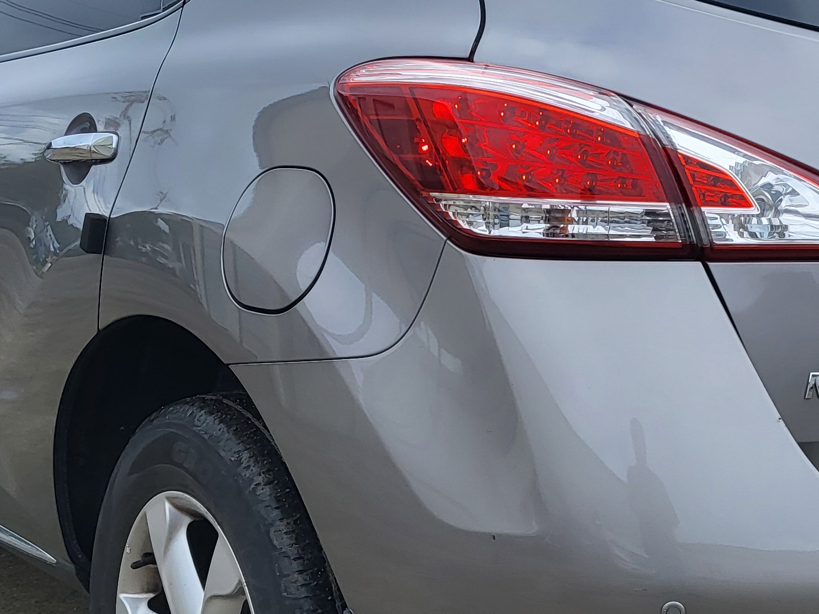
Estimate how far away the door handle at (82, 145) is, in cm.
230.4
